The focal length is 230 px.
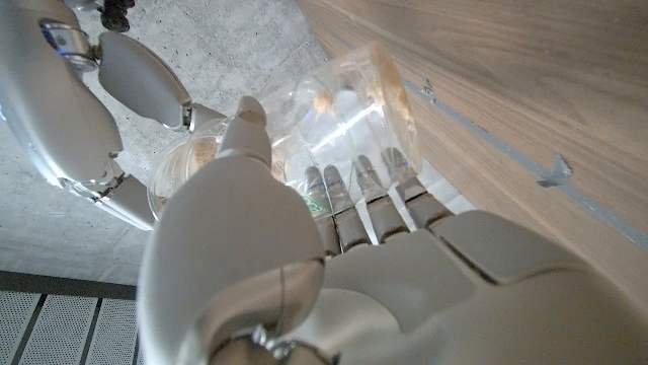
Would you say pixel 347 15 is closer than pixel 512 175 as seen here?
No

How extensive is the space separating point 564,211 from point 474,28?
18.3cm

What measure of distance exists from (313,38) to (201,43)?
1.243 feet

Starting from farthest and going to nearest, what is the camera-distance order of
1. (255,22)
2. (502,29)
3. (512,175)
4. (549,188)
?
(255,22) > (512,175) > (549,188) > (502,29)

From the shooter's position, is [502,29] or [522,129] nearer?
[502,29]

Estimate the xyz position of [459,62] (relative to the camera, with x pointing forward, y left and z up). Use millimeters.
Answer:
(213, -133, 109)

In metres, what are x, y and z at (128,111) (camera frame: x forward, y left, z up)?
(0.757, 0.641, 0.239)

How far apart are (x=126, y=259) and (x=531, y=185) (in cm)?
156.2

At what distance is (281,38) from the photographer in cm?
79.5

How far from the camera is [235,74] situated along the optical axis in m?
0.811

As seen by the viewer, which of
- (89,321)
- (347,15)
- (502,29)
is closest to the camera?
(502,29)

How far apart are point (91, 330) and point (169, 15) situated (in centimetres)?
130.6

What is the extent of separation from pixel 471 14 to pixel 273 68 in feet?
2.606

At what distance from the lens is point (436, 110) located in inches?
12.70

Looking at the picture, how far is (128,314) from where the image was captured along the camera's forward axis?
119.7cm

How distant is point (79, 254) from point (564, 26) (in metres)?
1.586

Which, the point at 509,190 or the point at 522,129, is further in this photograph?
the point at 509,190

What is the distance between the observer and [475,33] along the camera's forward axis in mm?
174

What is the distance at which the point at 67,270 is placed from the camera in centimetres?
107.1

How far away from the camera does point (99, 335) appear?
3.496ft

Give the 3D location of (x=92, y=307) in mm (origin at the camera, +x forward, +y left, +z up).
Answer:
(1108, 1113, -538)

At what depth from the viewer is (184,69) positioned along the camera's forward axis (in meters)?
0.747

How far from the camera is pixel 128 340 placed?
1.129 meters
